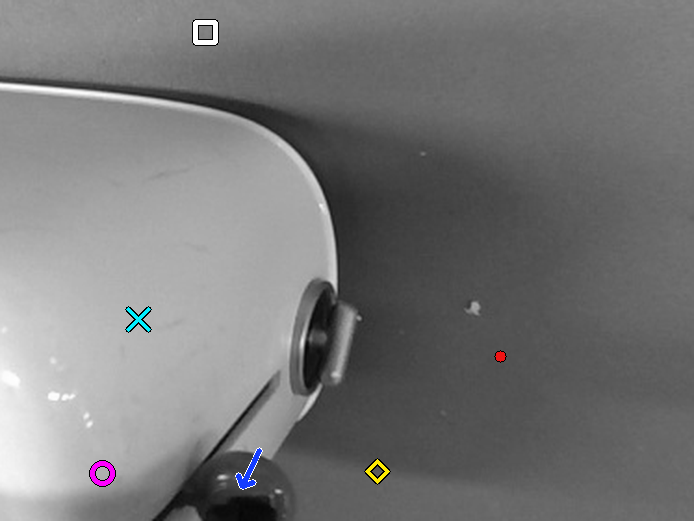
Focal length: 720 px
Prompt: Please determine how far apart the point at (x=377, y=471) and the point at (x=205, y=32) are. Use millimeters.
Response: Approx. 190 mm

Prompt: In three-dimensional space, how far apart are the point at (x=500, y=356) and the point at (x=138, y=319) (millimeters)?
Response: Approx. 160 mm

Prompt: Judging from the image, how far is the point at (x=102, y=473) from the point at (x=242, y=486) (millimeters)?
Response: Approx. 32 mm

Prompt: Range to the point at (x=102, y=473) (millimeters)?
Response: Approx. 136 mm

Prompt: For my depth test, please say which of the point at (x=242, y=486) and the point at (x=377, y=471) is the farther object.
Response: The point at (x=377, y=471)

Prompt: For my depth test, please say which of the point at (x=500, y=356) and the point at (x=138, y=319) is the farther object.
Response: The point at (x=500, y=356)

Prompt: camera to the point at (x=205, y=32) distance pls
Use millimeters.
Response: Approx. 260 mm

